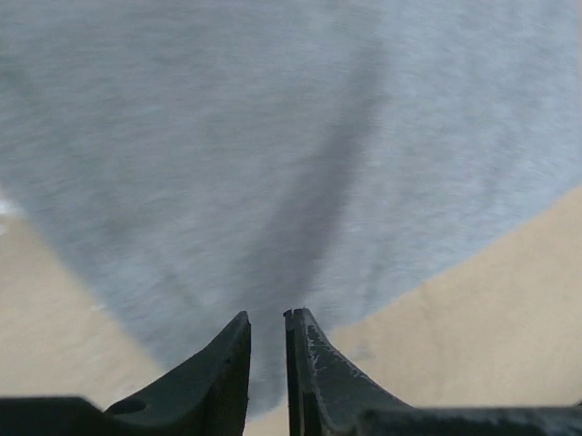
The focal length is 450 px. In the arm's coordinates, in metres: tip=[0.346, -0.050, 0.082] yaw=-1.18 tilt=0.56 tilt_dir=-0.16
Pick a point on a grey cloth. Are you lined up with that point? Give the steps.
Grey cloth: pixel (265, 150)
Spot straight below the gripper: (234, 244)
Gap right in the picture: about 0.015 m
Gap up in the picture: about 0.044 m
Picture right, in the arm's axes = (cos(yaw), sin(yaw)) = (cos(-1.18), sin(-1.18)) = (0.381, -0.925)
Picture up, in the arm's axes = (-sin(yaw), cos(yaw)) = (0.925, 0.381)
Move = gap right * picture right + gap up * picture up = 0.015 * (0.381, -0.925) + 0.044 * (0.925, 0.381) = (0.046, 0.003) m
Goal = tip + move = (0.346, -0.050) + (0.046, 0.003) = (0.392, -0.047) m
Length of the move = sqrt(0.046^2 + 0.003^2) = 0.046 m
Lined up (within 0.02 m)? 0.046 >= 0.02, so no
